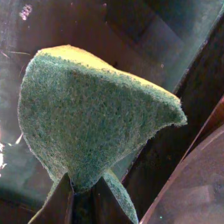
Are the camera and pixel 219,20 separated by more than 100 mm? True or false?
True.
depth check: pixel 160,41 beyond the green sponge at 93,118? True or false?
True.
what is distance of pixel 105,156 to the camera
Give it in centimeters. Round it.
~8 cm.
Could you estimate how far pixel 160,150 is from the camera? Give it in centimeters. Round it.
~17 cm.
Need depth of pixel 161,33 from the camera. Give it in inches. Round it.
~7 in.
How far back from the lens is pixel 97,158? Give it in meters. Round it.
~0.08 m.
